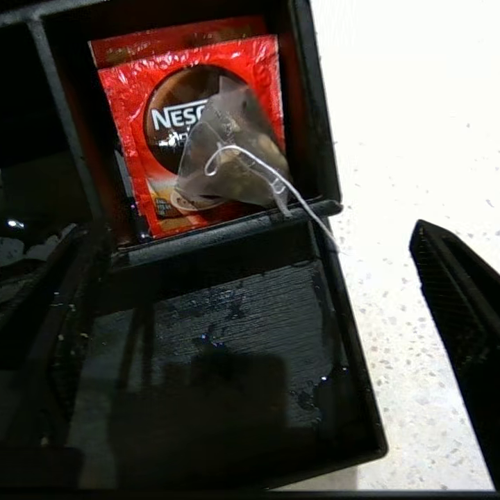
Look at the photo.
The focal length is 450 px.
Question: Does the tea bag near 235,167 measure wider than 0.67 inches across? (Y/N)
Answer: Y

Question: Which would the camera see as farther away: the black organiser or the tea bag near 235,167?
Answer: Checking the black organiser against the tea bag near 235,167, the farther from the camera turns out to be the black organiser.

